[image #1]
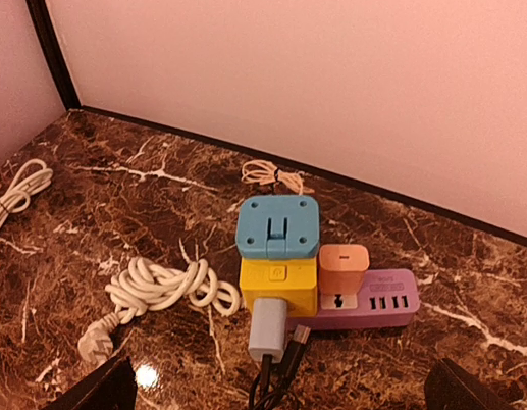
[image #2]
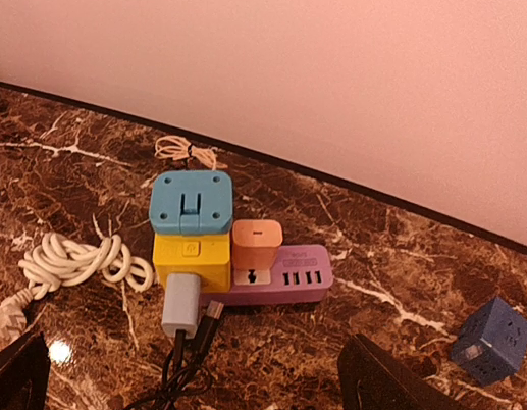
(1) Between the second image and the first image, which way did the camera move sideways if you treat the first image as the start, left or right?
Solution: right
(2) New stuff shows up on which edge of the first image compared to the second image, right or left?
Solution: left
